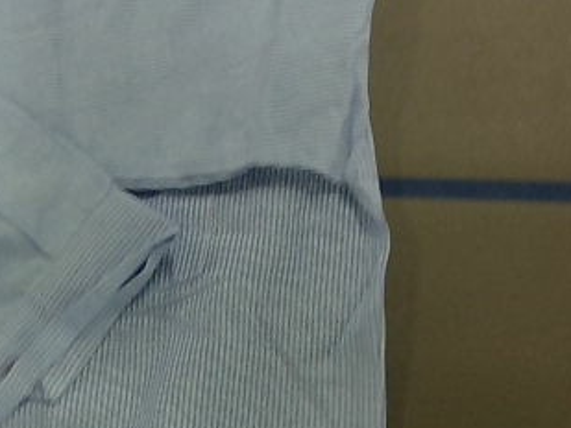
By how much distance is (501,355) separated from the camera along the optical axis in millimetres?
367

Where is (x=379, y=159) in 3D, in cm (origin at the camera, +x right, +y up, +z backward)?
(4.3, 2.5, -39.7)

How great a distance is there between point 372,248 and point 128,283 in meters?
0.110

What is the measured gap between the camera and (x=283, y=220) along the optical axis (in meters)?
0.388

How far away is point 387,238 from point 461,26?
0.374ft

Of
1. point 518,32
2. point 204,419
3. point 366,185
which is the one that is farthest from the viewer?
point 518,32

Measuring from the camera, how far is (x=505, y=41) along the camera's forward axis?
16.22 inches

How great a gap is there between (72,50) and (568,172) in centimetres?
24.2

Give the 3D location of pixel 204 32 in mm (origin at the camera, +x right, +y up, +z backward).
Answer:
(-40, 90, -422)

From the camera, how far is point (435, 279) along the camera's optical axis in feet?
1.242

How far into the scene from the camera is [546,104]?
0.401 metres

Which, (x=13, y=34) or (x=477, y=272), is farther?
(x=13, y=34)

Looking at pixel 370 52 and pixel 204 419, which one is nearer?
pixel 204 419

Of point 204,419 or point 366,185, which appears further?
point 366,185

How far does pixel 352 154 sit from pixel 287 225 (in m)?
0.044

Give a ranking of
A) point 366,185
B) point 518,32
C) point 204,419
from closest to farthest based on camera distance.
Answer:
point 204,419
point 366,185
point 518,32

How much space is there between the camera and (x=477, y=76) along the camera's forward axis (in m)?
0.407

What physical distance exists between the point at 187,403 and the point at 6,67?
0.194 meters

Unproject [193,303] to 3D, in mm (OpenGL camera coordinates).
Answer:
(-41, -40, -378)

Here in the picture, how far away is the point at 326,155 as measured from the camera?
1.281 feet

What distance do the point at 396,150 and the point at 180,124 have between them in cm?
10.2

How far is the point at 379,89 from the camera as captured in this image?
0.410 metres

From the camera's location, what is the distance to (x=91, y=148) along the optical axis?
40.5 cm
